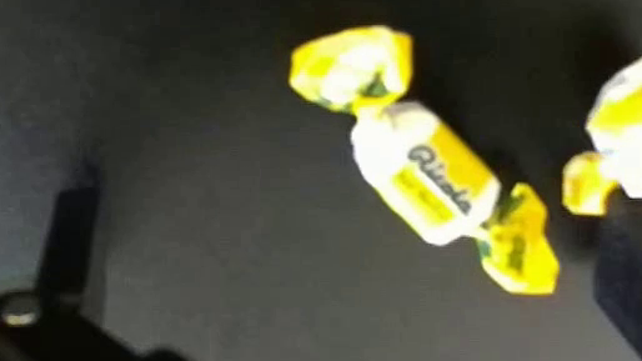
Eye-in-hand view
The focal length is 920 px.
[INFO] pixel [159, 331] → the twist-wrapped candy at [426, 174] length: 6.2cm
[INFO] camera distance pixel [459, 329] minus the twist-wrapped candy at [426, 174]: 3.4cm
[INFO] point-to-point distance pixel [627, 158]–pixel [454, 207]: 2.7cm
